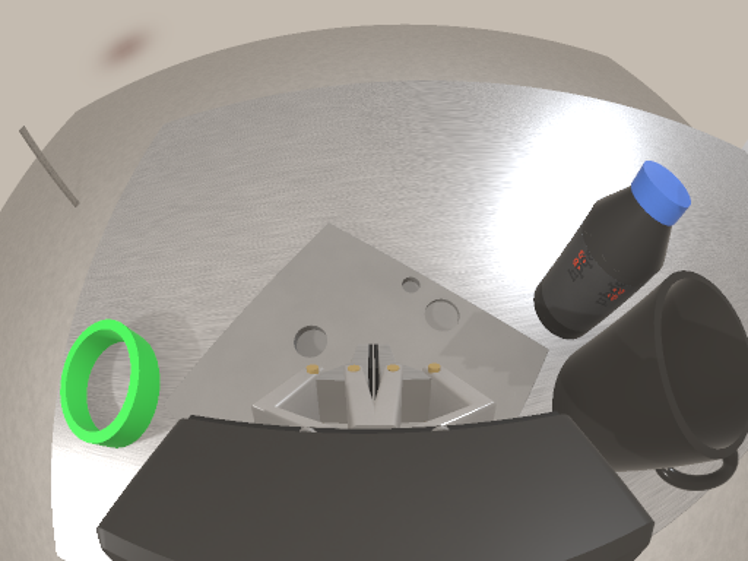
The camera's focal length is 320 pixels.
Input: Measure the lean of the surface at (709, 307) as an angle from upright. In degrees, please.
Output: 0
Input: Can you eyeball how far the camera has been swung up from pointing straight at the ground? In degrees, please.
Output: 31
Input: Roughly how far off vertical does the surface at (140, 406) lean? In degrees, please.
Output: 1
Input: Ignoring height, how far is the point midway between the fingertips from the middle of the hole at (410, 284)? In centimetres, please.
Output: 6
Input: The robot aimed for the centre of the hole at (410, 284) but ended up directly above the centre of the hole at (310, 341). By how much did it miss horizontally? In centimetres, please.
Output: 7
